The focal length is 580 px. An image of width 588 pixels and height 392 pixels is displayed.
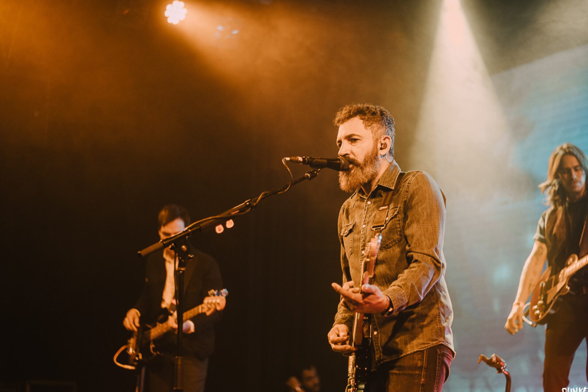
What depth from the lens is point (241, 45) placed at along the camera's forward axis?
6.36 meters

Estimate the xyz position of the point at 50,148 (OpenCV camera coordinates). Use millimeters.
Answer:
(-2392, -462, 5750)

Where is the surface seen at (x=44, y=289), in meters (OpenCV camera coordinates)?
(-2.35, 0.88, 5.51)

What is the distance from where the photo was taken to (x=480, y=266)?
557 cm

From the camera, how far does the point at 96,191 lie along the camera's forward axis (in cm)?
593

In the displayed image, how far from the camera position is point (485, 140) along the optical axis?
5.74 metres

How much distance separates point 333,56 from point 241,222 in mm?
2109

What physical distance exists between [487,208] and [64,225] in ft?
13.6

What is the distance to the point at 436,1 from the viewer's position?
636 centimetres

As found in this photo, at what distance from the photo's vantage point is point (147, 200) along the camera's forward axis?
6135 mm

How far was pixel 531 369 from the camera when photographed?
4949 mm

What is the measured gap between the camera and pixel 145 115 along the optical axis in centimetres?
619

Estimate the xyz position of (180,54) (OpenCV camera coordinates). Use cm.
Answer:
(-122, -153, 630)

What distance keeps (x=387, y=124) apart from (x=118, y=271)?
12.8ft

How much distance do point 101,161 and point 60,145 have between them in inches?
16.3

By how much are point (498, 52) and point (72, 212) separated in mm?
4602

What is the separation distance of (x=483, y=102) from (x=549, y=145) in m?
0.92

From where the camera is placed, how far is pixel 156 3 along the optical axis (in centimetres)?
598
